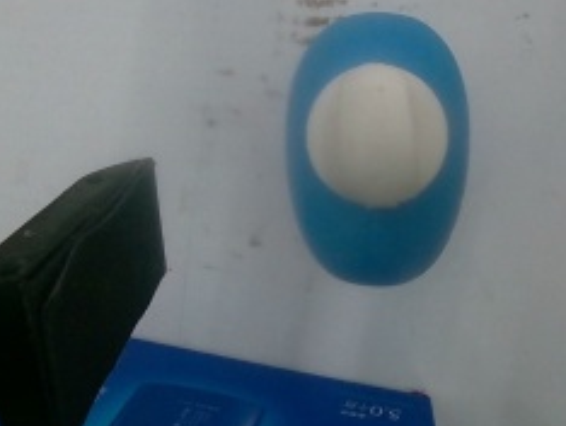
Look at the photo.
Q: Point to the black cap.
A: I can't tell, because I don't see any black cap.
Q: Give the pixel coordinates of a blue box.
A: (262, 405)
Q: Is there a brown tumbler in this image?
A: no
